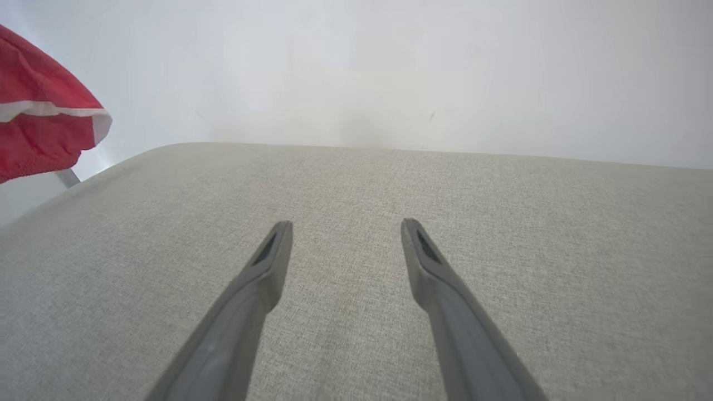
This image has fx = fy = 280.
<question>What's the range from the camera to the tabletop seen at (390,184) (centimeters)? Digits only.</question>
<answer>28.5</answer>
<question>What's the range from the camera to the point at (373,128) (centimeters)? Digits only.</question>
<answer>54.0</answer>
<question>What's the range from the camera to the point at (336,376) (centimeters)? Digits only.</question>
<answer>14.3</answer>
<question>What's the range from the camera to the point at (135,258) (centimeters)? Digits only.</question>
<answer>23.7</answer>
